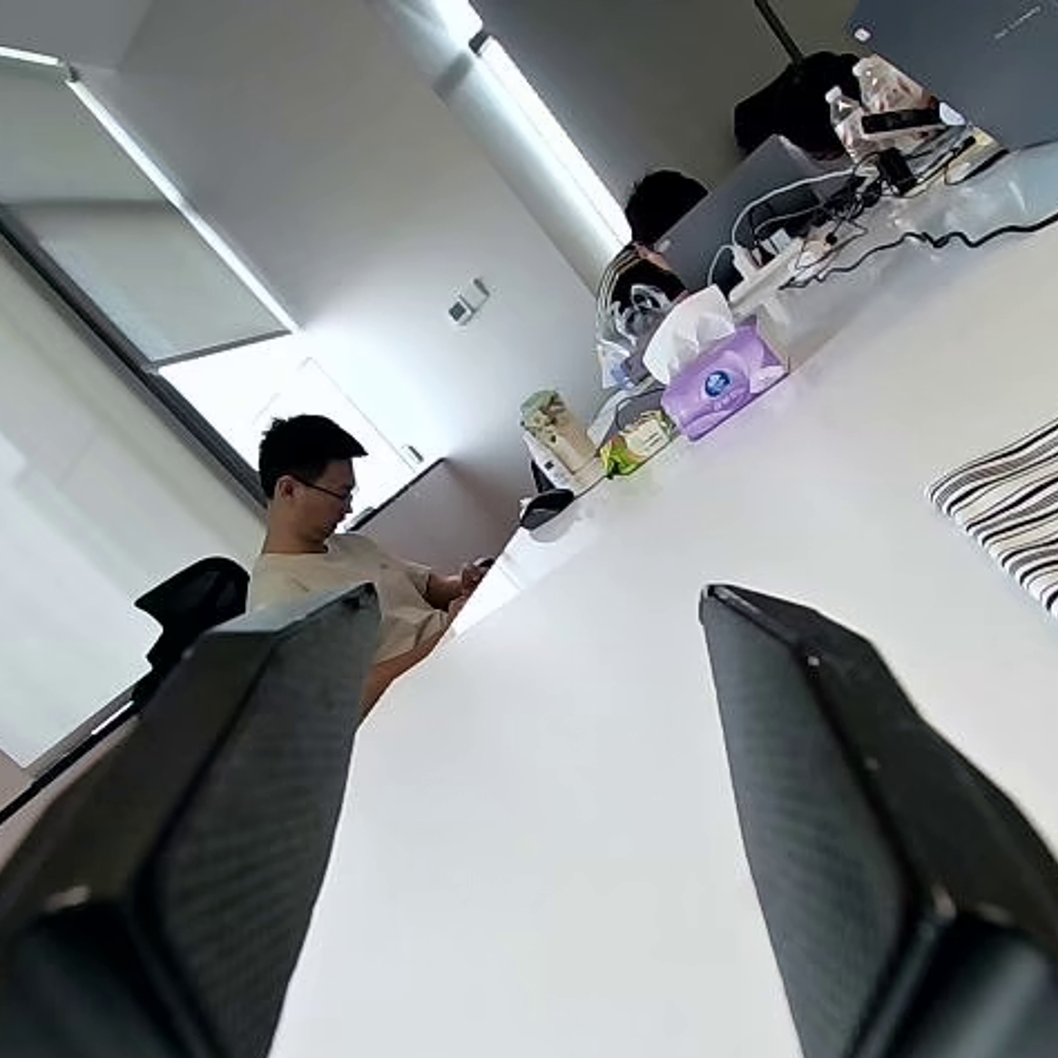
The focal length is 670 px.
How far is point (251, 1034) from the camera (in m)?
0.064
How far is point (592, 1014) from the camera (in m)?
0.225
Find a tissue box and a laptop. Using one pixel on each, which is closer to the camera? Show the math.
Tissue box: at (737, 369), depth ≈ 71.0 cm
Laptop: at (1030, 68), depth ≈ 56.8 cm
Compare the depths: 56.8 < 71.0
Closer: laptop
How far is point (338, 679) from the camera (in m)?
0.087
